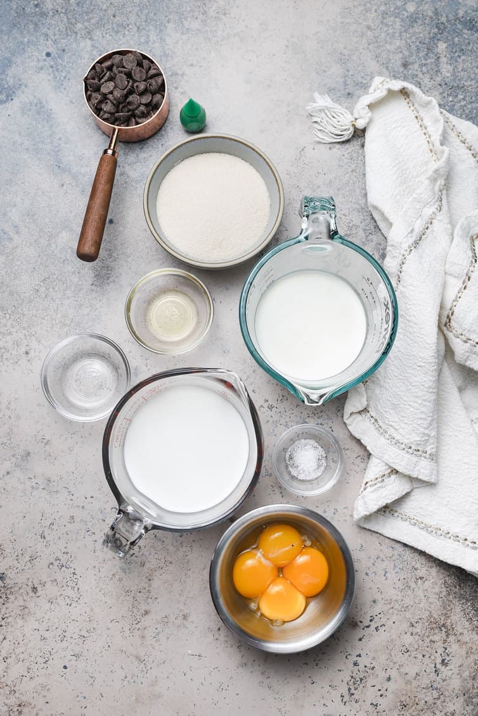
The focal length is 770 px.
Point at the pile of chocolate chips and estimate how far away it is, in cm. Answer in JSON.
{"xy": [125, 89], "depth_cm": 67.3}
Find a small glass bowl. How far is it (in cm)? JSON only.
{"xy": [85, 376], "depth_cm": 69.2}
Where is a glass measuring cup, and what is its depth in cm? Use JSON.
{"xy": [341, 265], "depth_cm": 63.6}
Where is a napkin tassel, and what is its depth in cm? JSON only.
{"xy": [330, 119], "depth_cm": 69.3}
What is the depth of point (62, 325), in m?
0.69
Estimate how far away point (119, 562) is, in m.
0.67
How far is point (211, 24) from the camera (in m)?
0.70
